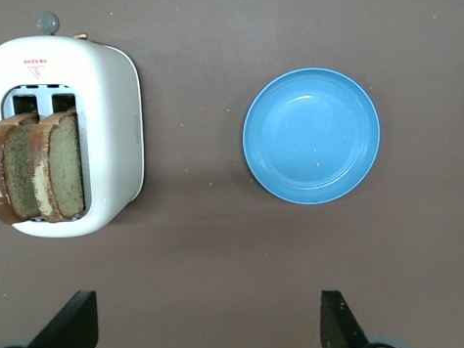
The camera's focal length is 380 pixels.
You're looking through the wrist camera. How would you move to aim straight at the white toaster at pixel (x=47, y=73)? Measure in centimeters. left: 18.5 centimetres, then up: 12.7 centimetres
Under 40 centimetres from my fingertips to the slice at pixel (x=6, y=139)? yes
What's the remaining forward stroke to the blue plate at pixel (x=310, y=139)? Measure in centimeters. 40.6 centimetres
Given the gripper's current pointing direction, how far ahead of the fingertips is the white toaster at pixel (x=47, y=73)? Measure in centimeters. 24.1 centimetres
